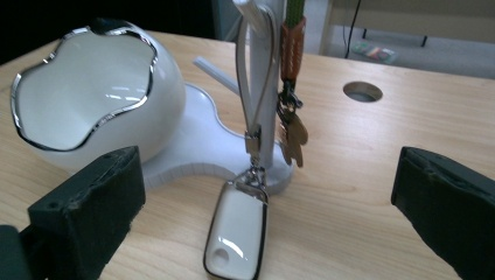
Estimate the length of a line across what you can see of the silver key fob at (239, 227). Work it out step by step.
Actual size ≈ 3.9 cm
Edges: (212, 222), (265, 233)
Size in pixels = sqrt((265 - 212)^2 + (233 - 222)^2) = 54 px
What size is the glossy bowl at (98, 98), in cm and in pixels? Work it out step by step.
Actual size ≈ 11.8 cm
Edges: (39, 154), (165, 49)
Size in pixels = sqrt((165 - 39)^2 + (154 - 49)^2) = 164 px
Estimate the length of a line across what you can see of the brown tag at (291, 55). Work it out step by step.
Actual size ≈ 3.1 cm
Edges: (291, 80), (293, 28)
Size in pixels = sqrt((293 - 291)^2 + (80 - 28)^2) = 52 px
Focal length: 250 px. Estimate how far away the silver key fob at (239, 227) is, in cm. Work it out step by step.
Depth = focal length * actual size / size in pixels = 250 * 3.9 / 54 = 18.1 cm
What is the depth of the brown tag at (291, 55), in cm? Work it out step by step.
Depth = focal length * actual size / size in pixels = 250 * 3.1 / 52 = 14.9 cm
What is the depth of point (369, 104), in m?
0.311
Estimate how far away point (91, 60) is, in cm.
24.0
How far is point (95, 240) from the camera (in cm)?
6.2
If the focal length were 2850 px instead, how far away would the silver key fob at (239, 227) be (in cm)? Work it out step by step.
Depth = focal length * actual size / size in pixels = 2850 * 3.9 / 54 = 205.8 cm
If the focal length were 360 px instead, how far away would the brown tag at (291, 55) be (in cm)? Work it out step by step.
Depth = focal length * actual size / size in pixels = 360 * 3.1 / 52 = 21.5 cm
